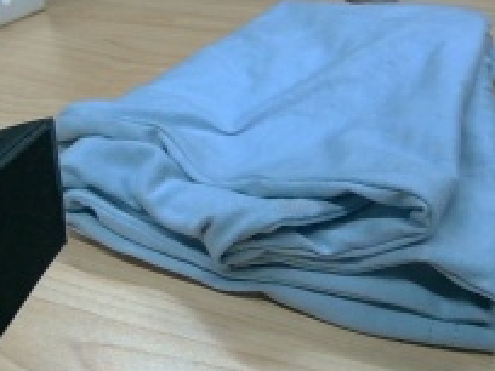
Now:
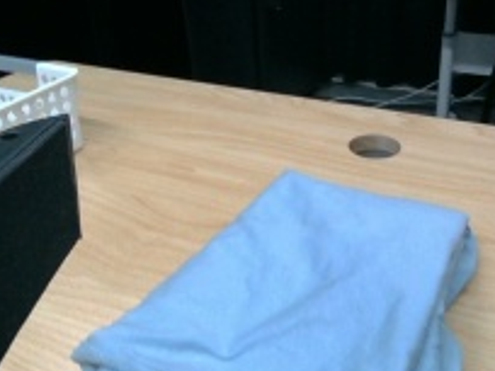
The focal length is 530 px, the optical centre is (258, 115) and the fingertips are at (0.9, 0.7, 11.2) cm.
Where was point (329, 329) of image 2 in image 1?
[357, 86]
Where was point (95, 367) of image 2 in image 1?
[72, 142]
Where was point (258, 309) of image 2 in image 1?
[265, 88]
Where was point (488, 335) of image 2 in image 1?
out of view
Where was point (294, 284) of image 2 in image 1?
[307, 63]
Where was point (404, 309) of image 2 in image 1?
[447, 53]
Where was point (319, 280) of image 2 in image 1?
[336, 55]
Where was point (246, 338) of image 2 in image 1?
[254, 111]
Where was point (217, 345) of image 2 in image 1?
[219, 122]
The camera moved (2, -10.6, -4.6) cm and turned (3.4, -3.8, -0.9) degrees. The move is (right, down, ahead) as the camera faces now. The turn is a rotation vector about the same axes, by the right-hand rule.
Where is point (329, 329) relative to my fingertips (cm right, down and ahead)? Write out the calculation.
Same point in image 1: (357, 86)
Lens distortion: small
Corrected for the turn = (357, 86) rotated by (-3.4, 3.8, 0.9) degrees = (394, 119)
Disparity in y = 119 - 329 = -210 px
Pixels from centre = 119 - 115 = 4 px
Depth = (focal length * move down - pixels from centre * move ahead) / disparity = (530 * (-10.6) - 4 * (-4.6)) / (-210) = (-5618 - (-18.4)) / (-210) = -5599.6 / (-210) = 26.7 cm
Right of the camera = (x - centre x) * depth / focal length = (329 - 258) * 26.7 / 530 = 3.6 cm
Down from the camera = (y - centre y) * depth / focal length = (329 - 115) * 26.7 / 530 = 10.8 cm
From the fingertips = (right, down, depth) - fingertips = (3.6, 10.8, 26.7) - (0.9, 0.7, 11.2) = (2.7, 10.1, 15.5) cm
Would the fingertips close on that exact spot? no
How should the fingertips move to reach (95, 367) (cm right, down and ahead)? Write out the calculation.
Same point in image 1: (72, 142)
Lens distortion: small
Corrected for the turn = (72, 142) rotated by (-3.4, 3.8, 0.9) degrees = (109, 170)
Disparity in y = 170 - 367 = -197 px
Pixels from centre = 170 - 115 = 55 px
Depth = (focal length * move down - pixels from centre * move ahead) / disparity = (530 * (-10.6) - 55 * (-4.6)) / (-197) = (-5618 - (-253)) / (-197) = -5365 / (-197) = 27.2 cm
Right of the camera: about -8.5 cm
Down from the camera: about 13.1 cm
From the fingertips = (right, down, depth) - fingertips = (-8.5, 13.1, 27.2) - (0.9, 0.7, 11.2) = (-9.4, 12.4, 16.0) cm
Would the fingertips close on that exact spot? no
